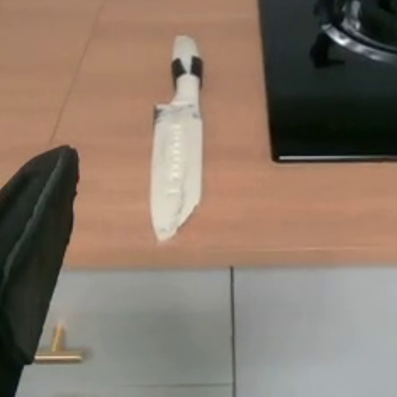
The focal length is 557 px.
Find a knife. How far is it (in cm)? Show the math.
Location: (173, 146)
Edges: (153, 139), (202, 139)
Span in pixels = 202 − 153 = 49 px
True span ≈ 4.3 cm
Distance = focal length × true span / span in pixels = 557 × 4.3 / 49 = 48.9 cm
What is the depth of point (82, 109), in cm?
52.3
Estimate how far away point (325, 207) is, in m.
0.451
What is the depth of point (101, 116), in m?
0.518
